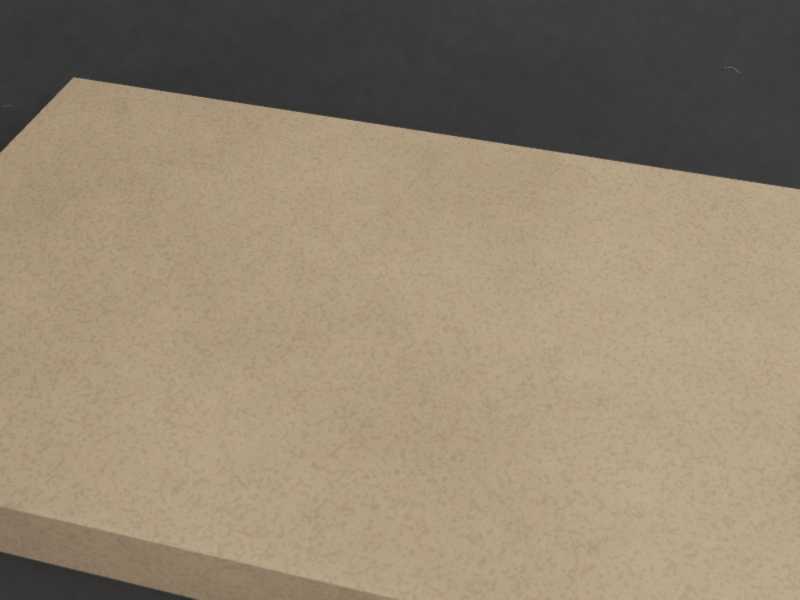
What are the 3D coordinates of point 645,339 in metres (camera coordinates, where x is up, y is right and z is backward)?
(-0.009, 0.054, -0.194)

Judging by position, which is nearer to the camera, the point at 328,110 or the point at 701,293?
the point at 701,293

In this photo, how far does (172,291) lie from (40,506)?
58mm

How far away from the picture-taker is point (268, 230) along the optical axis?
0.217 meters

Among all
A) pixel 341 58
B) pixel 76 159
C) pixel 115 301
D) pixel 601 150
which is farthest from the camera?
pixel 341 58

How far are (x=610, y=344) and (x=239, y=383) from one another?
0.262ft

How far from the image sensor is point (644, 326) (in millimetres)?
197

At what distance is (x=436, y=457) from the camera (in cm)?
17.1

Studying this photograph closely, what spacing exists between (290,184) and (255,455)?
0.085 metres

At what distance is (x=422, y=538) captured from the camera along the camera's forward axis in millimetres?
158

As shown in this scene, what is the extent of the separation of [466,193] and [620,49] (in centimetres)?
13.3

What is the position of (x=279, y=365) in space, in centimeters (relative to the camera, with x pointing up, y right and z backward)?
(-1.4, -2.5, -18.6)

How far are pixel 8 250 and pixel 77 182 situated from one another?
0.028 meters

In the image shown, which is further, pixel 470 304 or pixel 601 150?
pixel 601 150

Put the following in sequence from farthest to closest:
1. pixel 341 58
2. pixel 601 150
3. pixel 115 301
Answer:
1. pixel 341 58
2. pixel 601 150
3. pixel 115 301

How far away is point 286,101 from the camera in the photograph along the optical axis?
0.296 meters

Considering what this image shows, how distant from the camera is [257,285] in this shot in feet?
0.667

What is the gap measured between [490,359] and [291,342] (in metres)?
0.043

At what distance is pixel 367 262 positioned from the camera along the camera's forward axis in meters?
0.210

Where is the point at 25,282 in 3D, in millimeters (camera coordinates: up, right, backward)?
(4, -85, -202)

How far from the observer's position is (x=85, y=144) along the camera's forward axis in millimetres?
241

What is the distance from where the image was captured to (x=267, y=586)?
0.159 m

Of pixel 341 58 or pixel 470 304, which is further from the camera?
pixel 341 58
